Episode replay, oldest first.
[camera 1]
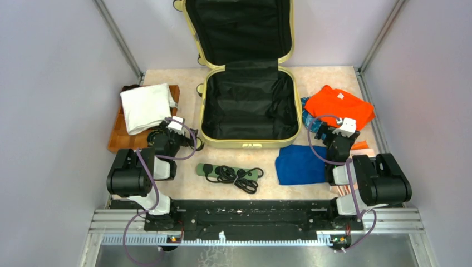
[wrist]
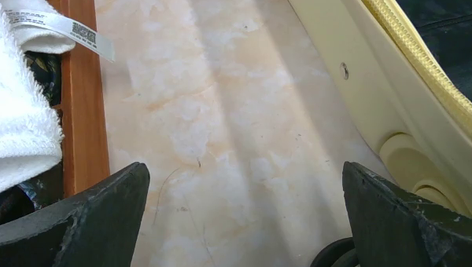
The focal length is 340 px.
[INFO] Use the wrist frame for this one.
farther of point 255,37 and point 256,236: point 255,37
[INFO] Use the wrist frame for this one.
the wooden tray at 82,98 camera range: 216 mm
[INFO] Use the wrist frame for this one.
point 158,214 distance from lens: 210 mm
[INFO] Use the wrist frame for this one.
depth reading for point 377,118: 167 mm
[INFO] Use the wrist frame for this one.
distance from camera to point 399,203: 98 mm
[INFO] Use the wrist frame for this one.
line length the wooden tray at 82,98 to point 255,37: 139 mm
